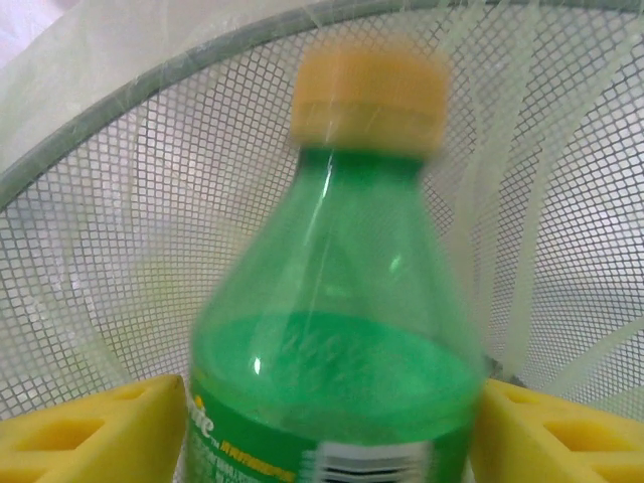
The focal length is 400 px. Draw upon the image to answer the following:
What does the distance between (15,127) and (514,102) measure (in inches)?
6.62

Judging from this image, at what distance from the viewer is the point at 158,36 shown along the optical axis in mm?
138

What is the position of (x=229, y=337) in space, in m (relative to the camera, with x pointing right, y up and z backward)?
(-0.020, -0.020, -0.084)

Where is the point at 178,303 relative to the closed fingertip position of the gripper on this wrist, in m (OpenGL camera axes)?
(-0.069, 0.008, -0.095)

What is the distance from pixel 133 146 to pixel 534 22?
14.2cm

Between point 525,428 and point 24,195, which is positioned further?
point 24,195

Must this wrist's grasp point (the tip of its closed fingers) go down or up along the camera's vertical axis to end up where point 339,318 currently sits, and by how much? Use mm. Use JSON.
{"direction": "up", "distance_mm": 21}

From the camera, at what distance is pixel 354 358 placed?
0.078m

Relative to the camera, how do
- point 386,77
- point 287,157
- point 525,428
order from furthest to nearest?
point 287,157 → point 386,77 → point 525,428

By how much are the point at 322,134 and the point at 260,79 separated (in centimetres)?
6.7

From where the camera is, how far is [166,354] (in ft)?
0.623

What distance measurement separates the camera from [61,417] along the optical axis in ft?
0.230

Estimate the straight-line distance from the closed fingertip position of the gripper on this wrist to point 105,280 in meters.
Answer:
0.109

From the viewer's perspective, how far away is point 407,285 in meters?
0.092

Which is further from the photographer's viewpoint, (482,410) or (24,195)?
(24,195)

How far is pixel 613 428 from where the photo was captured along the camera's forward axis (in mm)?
67

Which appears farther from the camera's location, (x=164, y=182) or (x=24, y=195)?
(x=164, y=182)

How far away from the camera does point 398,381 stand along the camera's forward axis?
0.251 ft

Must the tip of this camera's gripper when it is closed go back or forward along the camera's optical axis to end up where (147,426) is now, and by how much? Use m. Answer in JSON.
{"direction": "back", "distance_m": 0.019}

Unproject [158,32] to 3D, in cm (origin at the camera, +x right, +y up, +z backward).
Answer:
(-5.7, 7.5, -13.8)

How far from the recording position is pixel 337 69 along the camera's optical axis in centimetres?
9.1

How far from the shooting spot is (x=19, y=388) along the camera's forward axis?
0.141 m

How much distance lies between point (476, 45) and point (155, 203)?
0.437 feet

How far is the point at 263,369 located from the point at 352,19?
0.120m

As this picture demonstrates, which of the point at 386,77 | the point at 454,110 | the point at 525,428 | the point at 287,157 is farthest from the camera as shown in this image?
the point at 287,157

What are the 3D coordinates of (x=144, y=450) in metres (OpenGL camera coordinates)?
(-0.033, -0.038, -0.073)
